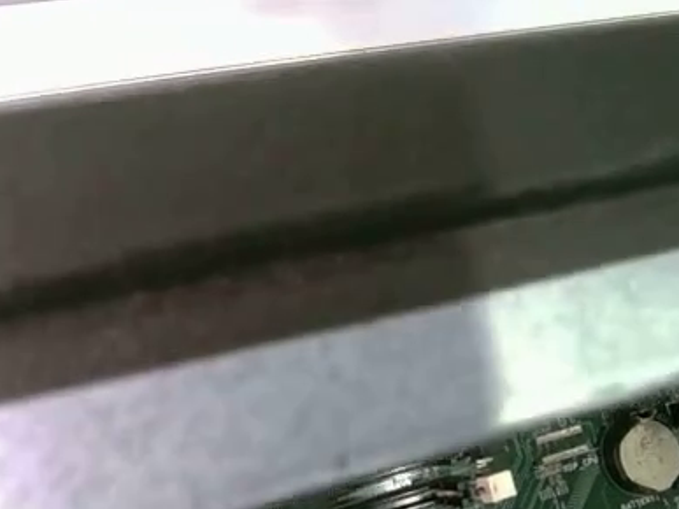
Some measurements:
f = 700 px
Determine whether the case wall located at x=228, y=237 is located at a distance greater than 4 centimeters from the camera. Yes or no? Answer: No
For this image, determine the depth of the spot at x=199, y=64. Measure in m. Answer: Approximately 0.226 meters
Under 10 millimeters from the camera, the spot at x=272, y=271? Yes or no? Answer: No
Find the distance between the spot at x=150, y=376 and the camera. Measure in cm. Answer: Approximately 2.8 centimeters
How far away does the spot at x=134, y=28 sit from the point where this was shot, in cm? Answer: Approximately 22.3 centimeters
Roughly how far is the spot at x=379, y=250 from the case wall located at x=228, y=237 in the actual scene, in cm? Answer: Approximately 0.7 centimeters
